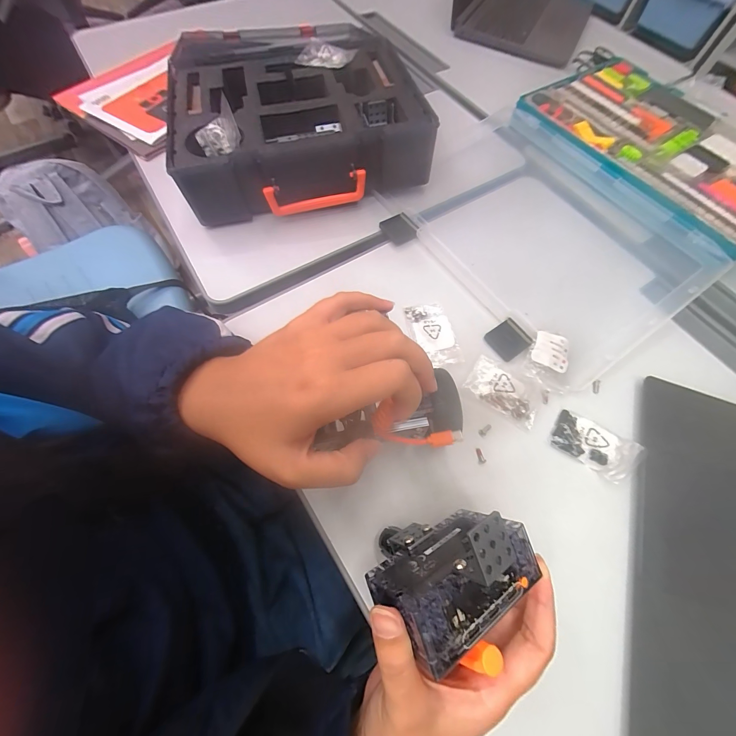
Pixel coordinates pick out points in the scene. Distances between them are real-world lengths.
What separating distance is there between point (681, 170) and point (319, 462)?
23.40 inches

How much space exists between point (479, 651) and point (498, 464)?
0.16 m

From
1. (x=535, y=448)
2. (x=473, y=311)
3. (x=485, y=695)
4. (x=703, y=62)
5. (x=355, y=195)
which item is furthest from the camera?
(x=703, y=62)

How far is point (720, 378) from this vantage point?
0.34 m

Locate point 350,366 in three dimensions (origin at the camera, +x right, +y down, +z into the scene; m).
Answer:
(-0.010, -0.001, 0.176)

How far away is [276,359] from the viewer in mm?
189

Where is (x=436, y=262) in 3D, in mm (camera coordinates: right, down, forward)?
(82, -127, 389)

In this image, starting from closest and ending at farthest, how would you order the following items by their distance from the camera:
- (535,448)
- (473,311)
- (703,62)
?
(535,448)
(473,311)
(703,62)

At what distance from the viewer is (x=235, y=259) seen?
15.38 inches

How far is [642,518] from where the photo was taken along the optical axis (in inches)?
10.97

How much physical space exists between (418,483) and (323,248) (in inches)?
11.36

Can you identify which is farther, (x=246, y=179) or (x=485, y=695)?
(x=246, y=179)

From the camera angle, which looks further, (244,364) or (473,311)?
(473,311)

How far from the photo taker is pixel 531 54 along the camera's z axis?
24.15 inches

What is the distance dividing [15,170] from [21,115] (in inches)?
38.85

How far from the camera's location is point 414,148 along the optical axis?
1.253 ft

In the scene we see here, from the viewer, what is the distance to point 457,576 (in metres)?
0.17

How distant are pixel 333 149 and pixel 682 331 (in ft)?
1.41

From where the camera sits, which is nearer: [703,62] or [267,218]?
[267,218]

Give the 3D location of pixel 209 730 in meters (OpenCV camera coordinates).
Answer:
(-0.093, 0.212, 0.189)

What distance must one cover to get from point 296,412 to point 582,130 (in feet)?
1.88

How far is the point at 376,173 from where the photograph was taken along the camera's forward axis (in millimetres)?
399

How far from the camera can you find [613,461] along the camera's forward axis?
29.6cm
